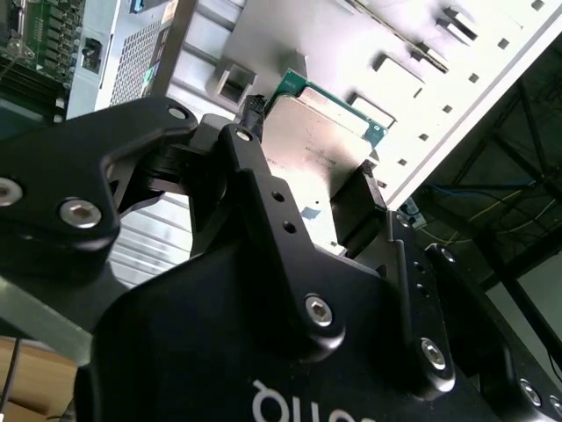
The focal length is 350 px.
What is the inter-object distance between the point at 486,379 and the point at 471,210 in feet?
5.147

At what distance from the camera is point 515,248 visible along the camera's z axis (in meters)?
1.597

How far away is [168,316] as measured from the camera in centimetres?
6.0

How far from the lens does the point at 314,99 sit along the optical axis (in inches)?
5.29

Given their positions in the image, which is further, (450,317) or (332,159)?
(332,159)

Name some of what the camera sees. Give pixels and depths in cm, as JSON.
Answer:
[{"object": "cpu", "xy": [321, 166], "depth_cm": 14.8}]

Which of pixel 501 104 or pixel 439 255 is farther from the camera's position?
pixel 501 104

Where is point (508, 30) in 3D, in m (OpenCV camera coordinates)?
(0.232, -0.181, 0.348)

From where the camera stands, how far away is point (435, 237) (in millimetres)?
1568

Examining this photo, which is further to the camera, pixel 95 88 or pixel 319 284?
pixel 95 88

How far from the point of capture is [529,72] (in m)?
1.154

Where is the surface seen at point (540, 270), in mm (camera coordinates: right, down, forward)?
(932, 216, 1226)

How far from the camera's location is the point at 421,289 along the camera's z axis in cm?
9.5

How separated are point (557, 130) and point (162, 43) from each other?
148.4cm

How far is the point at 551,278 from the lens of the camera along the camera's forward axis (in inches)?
47.09

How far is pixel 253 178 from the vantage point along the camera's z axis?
0.093 metres

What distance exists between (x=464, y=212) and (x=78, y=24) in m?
1.517

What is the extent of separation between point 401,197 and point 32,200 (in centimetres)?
46.2
